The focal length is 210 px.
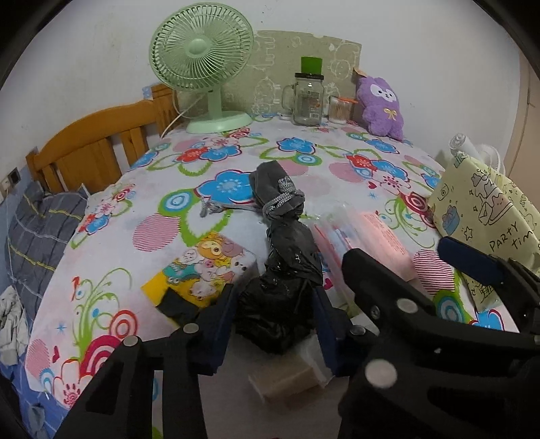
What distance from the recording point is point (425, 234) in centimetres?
19.6

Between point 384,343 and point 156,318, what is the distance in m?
0.148

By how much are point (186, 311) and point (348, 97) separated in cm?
69.6

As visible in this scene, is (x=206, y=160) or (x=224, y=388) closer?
(x=224, y=388)

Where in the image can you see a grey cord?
[280,203]

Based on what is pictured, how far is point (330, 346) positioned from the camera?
71 millimetres

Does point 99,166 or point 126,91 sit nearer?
point 126,91

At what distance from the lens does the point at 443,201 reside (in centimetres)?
18.2

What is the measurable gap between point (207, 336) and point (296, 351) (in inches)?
2.32

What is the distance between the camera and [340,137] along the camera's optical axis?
0.414 m

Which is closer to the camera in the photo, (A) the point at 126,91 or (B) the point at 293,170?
(B) the point at 293,170

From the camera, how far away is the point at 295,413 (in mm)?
88

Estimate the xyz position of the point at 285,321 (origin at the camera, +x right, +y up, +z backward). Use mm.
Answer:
(7, -47, -109)

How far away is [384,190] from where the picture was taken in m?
0.255

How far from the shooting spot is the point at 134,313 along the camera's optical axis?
5.07 inches

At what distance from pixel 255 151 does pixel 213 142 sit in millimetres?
107

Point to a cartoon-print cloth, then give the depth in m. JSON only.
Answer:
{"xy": [199, 267], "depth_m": 0.136}

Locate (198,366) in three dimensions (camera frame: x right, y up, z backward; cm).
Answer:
(-2.8, -4.9, -6.4)

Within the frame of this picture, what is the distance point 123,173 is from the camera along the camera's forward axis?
2.094 ft
